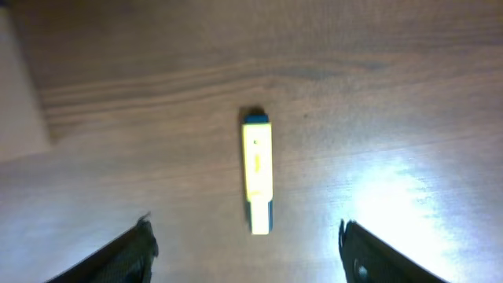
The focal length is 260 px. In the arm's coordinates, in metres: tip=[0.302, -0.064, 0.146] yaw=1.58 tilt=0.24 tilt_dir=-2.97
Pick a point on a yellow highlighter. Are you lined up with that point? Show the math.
Yellow highlighter: at (257, 141)
Spot straight below the gripper: (255, 148)
Error right in the image ≈ 0.001 m
Error up in the image ≈ 0.007 m
Image right, in the arm's axes = (cos(yaw), sin(yaw)) = (cos(1.58), sin(1.58)) = (-0.009, 1.000)
Image up, in the arm's axes = (-sin(yaw), cos(yaw)) = (-1.000, -0.009)
Move = error right × image right + error up × image up = 0.001 × (-0.009, 1.000) + 0.007 × (-1.000, -0.009) = (-0.007, 0.001) m
Goal = tip + move = (0.302, -0.064) + (-0.007, 0.001) = (0.295, -0.063) m
Length of the move = √((-0.007)² + 0.001²) = 0.007 m
Lined up (within 0.02 m)? 0.007 < 0.02, so yes
